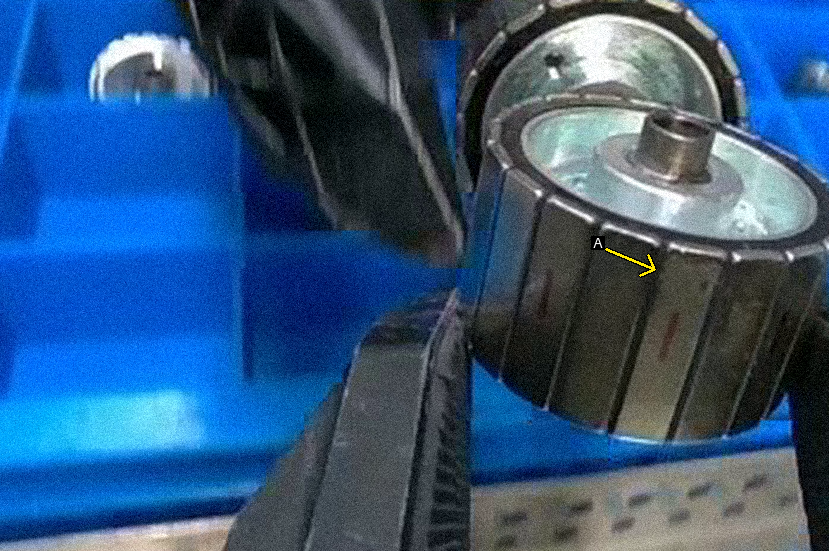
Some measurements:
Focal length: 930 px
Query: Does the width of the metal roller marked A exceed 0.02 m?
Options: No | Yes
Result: Yes
